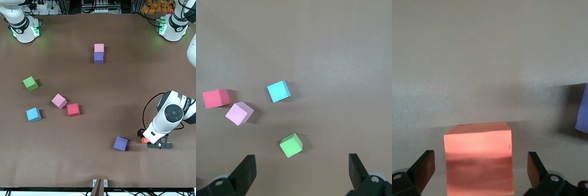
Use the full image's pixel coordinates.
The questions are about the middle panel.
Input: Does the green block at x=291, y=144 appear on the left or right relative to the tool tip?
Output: left
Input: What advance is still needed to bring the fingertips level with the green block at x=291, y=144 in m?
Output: 0.395m
